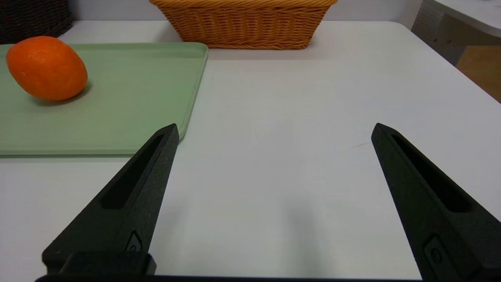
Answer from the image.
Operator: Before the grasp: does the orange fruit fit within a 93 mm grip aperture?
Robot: yes
